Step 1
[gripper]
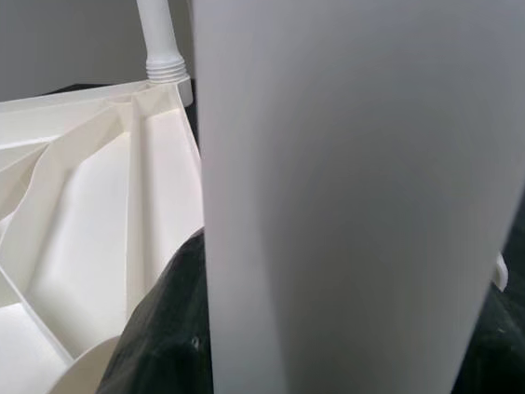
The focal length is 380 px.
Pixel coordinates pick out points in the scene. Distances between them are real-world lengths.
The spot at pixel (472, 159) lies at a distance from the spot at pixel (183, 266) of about 4.9 centimetres.
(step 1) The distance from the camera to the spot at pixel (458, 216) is 5.3 centimetres.
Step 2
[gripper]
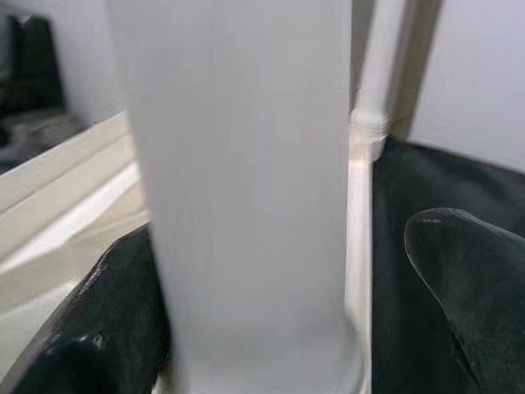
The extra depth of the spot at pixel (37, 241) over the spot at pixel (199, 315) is 19.8 centimetres.
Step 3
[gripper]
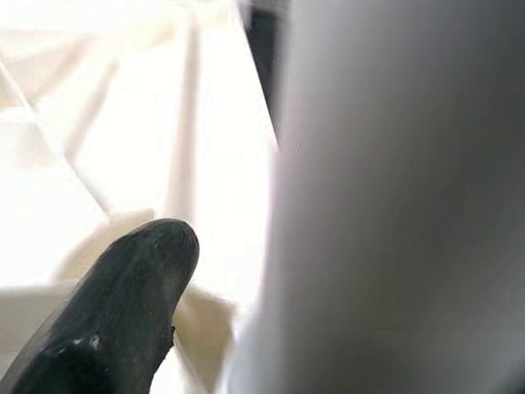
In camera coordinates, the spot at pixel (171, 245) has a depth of 8.7 centimetres.
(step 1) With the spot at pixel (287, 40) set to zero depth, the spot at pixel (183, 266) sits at 2.2 centimetres.
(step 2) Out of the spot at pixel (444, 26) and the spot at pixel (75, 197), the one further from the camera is the spot at pixel (444, 26).
